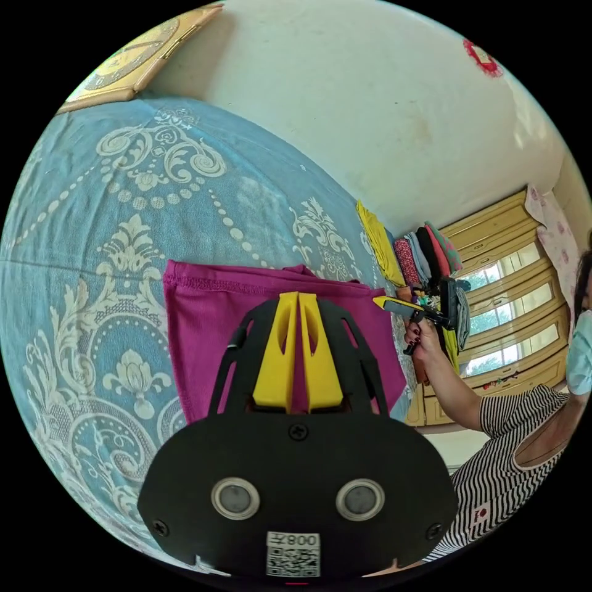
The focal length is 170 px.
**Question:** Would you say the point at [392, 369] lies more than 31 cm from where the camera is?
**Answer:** Yes

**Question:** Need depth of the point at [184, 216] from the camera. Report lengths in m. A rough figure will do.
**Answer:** 0.21 m

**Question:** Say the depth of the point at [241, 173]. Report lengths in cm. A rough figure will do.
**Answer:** 31 cm

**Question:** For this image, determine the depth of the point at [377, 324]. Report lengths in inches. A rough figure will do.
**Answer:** 21 in

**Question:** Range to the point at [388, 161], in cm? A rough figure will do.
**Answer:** 69 cm

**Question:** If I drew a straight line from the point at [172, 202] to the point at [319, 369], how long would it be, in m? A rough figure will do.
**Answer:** 0.29 m

